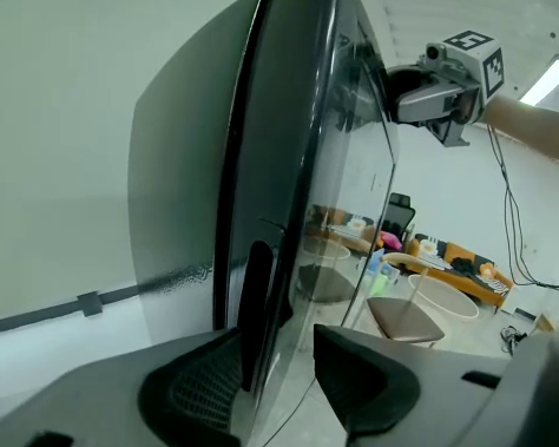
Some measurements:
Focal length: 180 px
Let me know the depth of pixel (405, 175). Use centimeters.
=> 274.3
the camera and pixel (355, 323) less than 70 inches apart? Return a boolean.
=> True
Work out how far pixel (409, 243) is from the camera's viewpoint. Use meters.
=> 2.674
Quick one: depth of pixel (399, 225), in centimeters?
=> 227.3
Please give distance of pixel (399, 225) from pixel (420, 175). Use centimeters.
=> 117.4
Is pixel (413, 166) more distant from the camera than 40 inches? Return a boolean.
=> True
